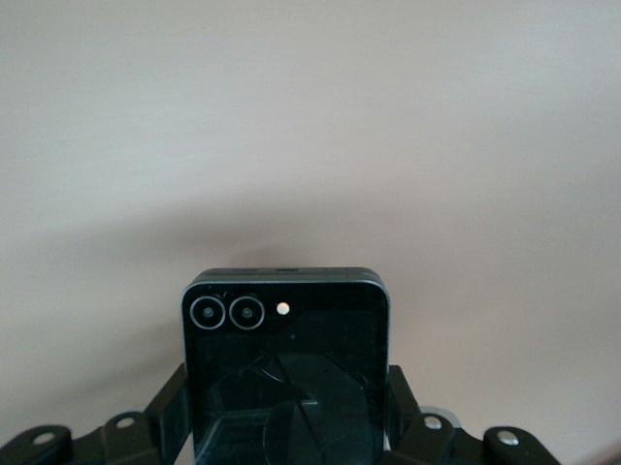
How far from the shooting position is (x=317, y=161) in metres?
0.235

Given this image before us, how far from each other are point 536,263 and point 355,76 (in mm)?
201

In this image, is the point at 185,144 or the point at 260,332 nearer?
the point at 260,332

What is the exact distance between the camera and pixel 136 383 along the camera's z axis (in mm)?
226

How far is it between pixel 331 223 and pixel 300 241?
0.077 ft

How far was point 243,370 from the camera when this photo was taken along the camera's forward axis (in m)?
0.137

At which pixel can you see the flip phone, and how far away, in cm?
(286, 368), 13.7 cm

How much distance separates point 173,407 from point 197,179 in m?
0.129

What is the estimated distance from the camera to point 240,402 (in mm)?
139

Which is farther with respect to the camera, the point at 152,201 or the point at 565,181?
the point at 565,181

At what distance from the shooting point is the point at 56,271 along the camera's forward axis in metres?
0.205

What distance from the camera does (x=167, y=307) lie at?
0.224 meters

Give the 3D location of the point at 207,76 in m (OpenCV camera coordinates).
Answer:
(-0.060, -0.090, 0.210)

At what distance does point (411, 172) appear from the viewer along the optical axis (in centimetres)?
25.3

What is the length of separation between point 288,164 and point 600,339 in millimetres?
313

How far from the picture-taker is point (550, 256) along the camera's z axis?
0.297 metres

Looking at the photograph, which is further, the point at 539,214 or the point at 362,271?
the point at 539,214

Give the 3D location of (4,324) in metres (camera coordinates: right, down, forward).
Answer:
(-0.167, 0.047, 0.202)
